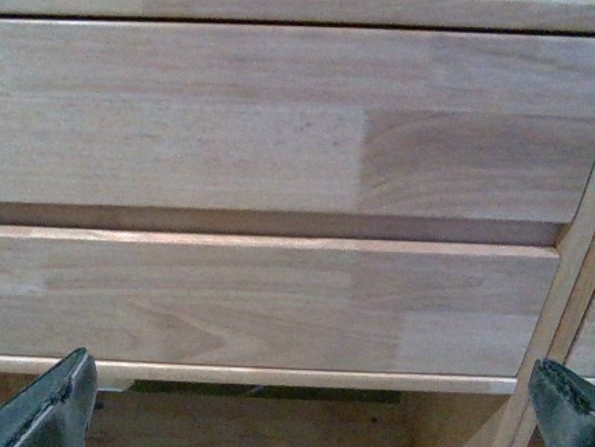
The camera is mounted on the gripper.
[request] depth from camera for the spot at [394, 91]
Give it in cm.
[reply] 37.6 cm, roughly.
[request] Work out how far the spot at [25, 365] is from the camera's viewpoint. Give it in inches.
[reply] Close to 19.3 in.
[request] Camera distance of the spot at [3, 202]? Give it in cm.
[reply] I'd estimate 42.0 cm.
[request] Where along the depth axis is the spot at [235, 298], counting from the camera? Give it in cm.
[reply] 46.0 cm, roughly.
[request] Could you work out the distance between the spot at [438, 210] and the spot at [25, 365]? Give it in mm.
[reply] Best guess: 394 mm.
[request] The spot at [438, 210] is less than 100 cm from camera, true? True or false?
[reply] True.
